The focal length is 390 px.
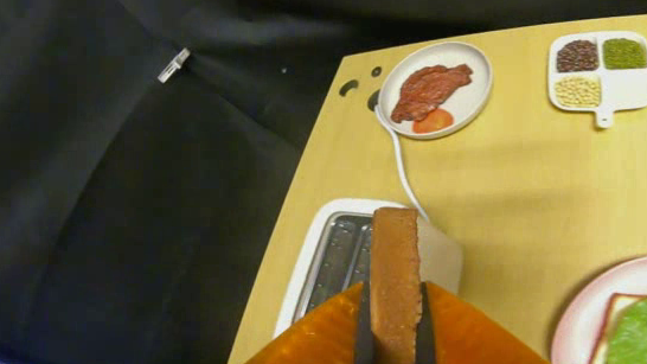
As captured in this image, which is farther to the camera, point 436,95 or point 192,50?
point 192,50

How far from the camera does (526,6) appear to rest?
0.557 meters

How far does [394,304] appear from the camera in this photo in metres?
0.118

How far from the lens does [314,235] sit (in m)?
0.390

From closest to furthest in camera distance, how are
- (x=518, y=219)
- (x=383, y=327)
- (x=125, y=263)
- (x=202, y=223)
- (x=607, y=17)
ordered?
(x=383, y=327) < (x=518, y=219) < (x=607, y=17) < (x=125, y=263) < (x=202, y=223)

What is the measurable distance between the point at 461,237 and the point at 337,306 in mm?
389

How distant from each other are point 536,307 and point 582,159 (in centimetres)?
22.4

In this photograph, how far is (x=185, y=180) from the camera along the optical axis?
90.8cm

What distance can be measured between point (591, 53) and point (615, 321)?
1.436 ft

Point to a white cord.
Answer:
(402,170)

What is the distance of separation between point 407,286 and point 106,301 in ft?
2.930

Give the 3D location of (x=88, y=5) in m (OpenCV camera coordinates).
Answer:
(-0.574, -0.426, 0.689)

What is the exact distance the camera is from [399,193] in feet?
1.878

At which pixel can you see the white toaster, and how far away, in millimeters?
(343,253), 365 millimeters

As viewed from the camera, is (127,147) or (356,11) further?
(127,147)

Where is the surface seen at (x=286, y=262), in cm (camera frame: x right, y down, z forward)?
(-6.7, 15.8, 65.4)

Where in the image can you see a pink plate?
[580, 318]

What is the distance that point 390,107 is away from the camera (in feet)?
2.135

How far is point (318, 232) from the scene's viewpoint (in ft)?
1.272

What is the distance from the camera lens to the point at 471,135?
0.544 meters
